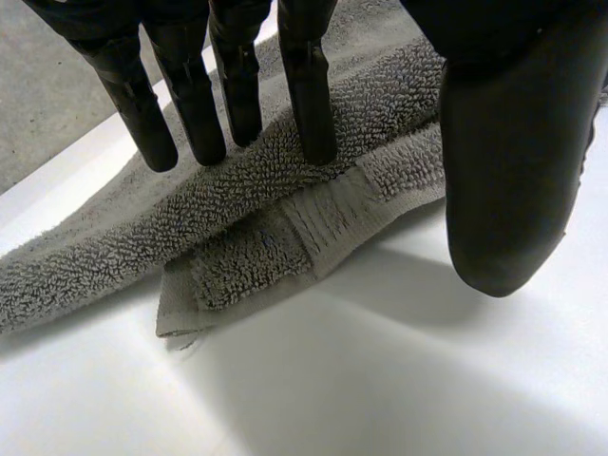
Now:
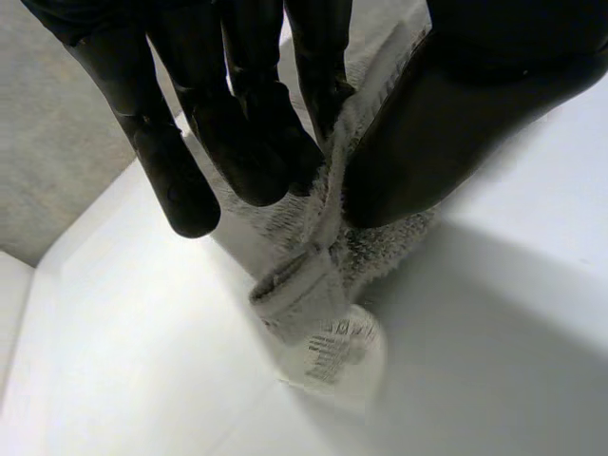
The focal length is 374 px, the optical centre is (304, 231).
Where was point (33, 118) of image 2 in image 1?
out of view
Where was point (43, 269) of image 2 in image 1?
out of view
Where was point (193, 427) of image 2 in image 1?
out of view
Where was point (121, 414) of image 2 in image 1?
out of view
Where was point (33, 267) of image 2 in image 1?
out of view
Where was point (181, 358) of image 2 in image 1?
out of view
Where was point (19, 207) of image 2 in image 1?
out of view
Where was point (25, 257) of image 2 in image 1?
out of view
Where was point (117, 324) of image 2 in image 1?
out of view
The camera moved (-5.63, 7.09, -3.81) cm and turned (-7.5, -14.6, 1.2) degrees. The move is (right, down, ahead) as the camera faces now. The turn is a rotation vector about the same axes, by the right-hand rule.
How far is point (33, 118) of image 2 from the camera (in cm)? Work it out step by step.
Match in image 1: out of view, so can't triangulate
Estimated depth ≈ 51.3 cm
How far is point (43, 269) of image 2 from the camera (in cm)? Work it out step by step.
Match in image 1: out of view, so can't triangulate
Estimated depth ≈ 51.3 cm
